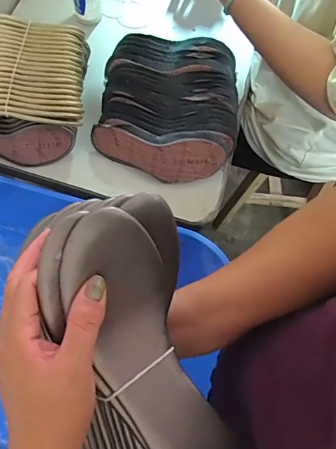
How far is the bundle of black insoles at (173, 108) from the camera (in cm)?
69.4
